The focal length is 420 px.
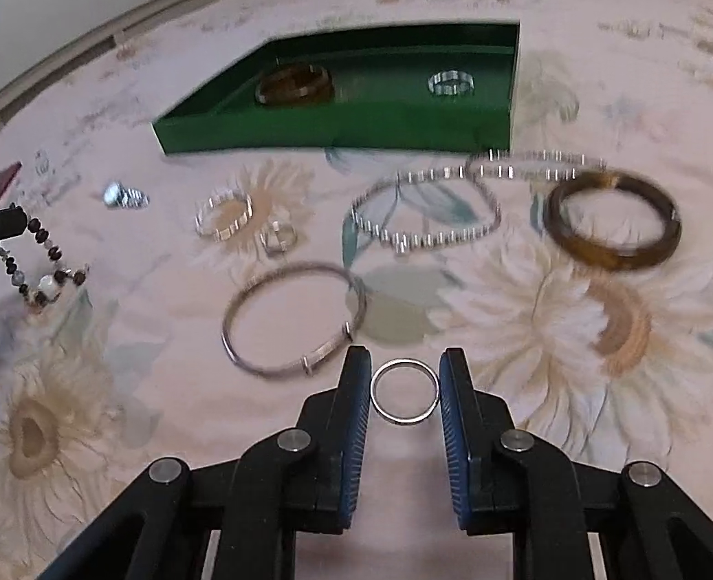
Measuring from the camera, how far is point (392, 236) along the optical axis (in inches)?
8.48

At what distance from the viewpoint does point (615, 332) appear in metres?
0.148

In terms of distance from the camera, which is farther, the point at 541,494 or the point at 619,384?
the point at 619,384

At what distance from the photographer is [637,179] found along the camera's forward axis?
0.656 feet

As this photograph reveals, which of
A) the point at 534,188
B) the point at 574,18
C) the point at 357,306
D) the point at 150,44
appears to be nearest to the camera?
the point at 357,306

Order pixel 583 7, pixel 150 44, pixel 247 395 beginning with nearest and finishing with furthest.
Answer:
pixel 247 395, pixel 583 7, pixel 150 44

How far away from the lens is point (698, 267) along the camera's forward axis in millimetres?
154

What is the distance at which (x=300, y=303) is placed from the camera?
0.199 meters

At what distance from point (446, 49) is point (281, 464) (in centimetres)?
43.4

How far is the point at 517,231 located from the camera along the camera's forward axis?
198 millimetres

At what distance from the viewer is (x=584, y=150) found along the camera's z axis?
231 millimetres

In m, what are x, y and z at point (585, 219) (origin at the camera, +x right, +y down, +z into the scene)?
(0.117, -0.034, 0.193)

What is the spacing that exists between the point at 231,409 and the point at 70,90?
2.853 feet

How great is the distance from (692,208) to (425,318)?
0.165 metres

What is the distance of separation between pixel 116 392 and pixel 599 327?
0.722 feet

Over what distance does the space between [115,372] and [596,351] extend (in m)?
0.221

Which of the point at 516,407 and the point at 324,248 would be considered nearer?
the point at 516,407

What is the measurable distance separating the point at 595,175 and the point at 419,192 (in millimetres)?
106

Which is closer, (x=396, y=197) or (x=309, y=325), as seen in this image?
(x=309, y=325)

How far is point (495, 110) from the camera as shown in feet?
0.727

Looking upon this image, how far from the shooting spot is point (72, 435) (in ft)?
0.544

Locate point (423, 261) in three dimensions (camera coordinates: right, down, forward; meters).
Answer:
(0.032, -0.013, 0.199)

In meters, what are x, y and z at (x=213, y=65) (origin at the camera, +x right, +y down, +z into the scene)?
(-0.223, -0.325, 0.545)
